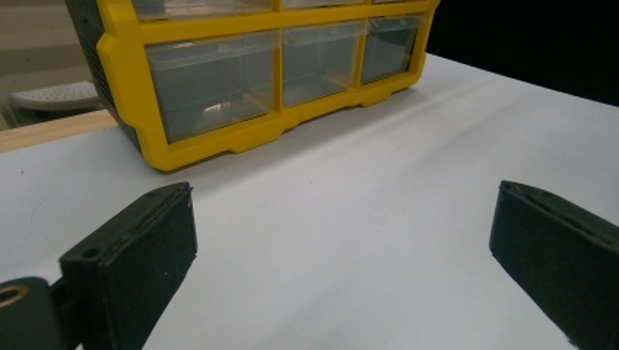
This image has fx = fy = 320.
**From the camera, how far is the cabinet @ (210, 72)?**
Around 26 centimeters.

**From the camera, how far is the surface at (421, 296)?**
Around 19 centimeters.

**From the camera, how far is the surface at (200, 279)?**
Around 19 centimeters.

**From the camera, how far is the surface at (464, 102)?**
Around 44 centimeters.

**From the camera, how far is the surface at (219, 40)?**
Around 25 centimeters.

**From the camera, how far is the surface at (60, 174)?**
Around 27 centimeters.

